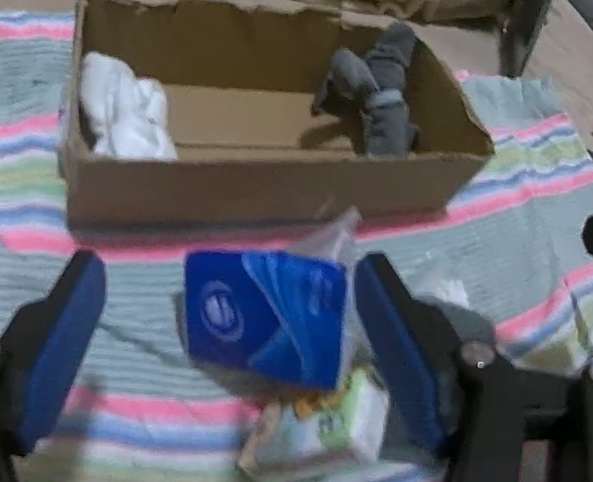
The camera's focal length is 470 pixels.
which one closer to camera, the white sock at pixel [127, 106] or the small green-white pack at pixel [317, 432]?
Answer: the small green-white pack
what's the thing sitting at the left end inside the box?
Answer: bundled white cloth
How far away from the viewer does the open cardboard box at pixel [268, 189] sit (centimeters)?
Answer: 23.4 cm
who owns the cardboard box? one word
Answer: Unknown
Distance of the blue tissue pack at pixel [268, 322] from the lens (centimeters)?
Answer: 19.3 cm
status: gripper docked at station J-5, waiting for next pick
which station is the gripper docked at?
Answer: The gripper is docked at station J-5.
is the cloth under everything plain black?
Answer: No, it's a light grey-green cloth with pink, blue and yellow-green stripes.
